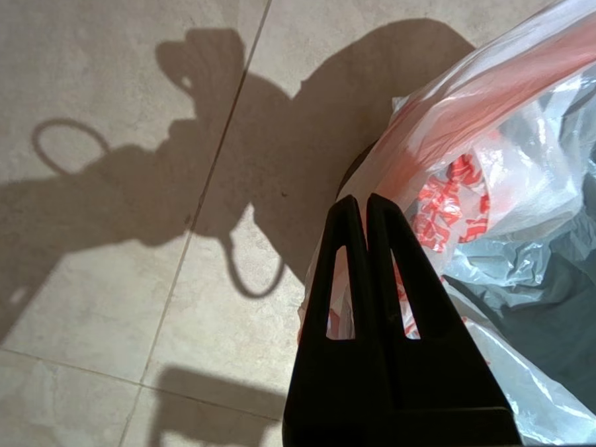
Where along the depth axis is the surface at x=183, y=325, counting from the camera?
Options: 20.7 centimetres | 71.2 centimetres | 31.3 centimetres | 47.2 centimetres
47.2 centimetres
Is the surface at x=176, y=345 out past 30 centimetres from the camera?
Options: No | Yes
Yes
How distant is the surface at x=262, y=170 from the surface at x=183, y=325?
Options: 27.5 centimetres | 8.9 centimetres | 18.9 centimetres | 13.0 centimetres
18.9 centimetres
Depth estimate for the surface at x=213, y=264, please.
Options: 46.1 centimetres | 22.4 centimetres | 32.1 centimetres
46.1 centimetres
